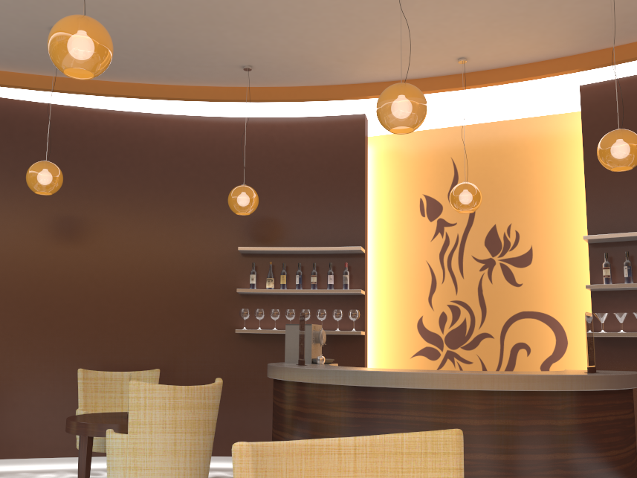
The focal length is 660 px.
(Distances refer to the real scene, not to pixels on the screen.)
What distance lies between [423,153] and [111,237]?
3.67 metres

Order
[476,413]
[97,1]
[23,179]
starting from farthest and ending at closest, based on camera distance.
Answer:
[23,179] → [97,1] → [476,413]

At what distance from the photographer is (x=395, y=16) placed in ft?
18.3

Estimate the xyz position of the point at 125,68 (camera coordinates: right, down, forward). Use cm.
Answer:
(-196, -173, 665)

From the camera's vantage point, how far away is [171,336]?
276 inches

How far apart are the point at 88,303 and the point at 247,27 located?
10.8 ft

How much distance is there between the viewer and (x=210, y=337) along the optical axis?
705 centimetres

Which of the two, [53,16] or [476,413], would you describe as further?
[53,16]

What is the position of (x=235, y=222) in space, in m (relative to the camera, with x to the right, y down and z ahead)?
(-0.92, -0.18, 7.26)

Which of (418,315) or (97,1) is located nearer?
(97,1)

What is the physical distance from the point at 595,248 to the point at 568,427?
8.22 feet

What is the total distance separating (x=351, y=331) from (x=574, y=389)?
2834 millimetres

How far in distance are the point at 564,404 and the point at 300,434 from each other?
177cm

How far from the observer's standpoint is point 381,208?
7894mm

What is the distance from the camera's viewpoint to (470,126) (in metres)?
7.62

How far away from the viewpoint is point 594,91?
6.40m

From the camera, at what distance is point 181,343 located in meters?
7.01

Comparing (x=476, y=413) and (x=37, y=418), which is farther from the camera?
(x=37, y=418)

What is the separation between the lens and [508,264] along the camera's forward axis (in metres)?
7.22

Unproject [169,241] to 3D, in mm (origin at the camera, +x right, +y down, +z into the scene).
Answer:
(-1624, 33, 7162)

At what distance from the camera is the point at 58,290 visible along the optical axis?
6.82 m

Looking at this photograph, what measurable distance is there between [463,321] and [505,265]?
765 millimetres

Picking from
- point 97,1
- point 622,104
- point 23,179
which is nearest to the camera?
point 97,1
